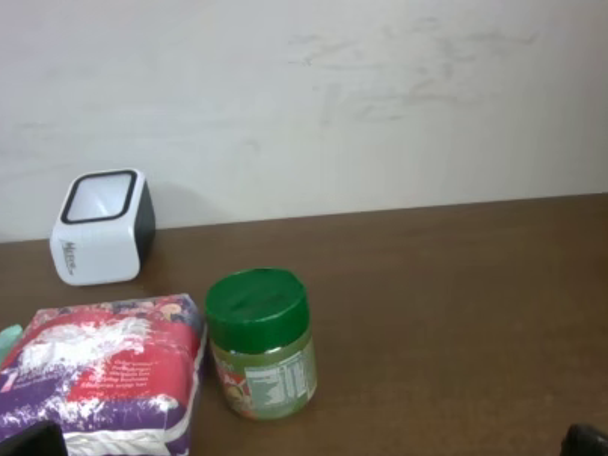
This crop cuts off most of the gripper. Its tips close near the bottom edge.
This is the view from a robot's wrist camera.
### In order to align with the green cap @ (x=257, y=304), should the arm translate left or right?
Left.

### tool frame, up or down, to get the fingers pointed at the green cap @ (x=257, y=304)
Down.

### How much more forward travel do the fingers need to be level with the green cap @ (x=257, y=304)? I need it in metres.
Roughly 0.196 metres.

